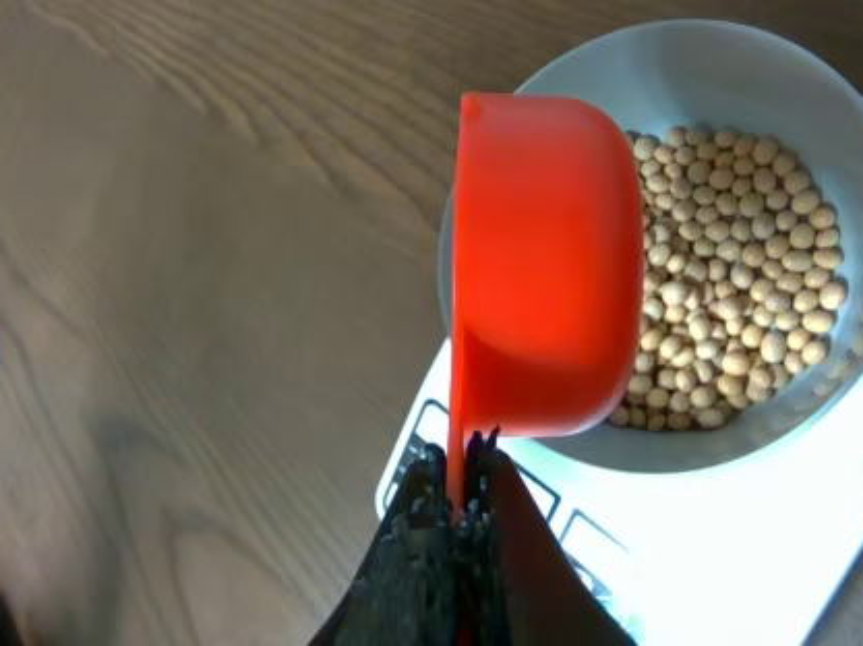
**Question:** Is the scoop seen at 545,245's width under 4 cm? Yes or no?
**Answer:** Yes

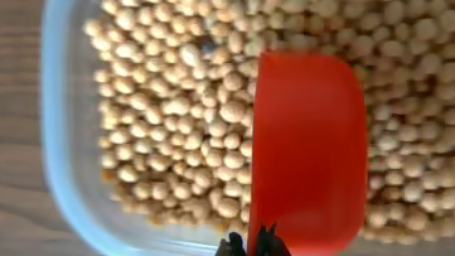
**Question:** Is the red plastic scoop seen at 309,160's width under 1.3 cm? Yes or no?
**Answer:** No

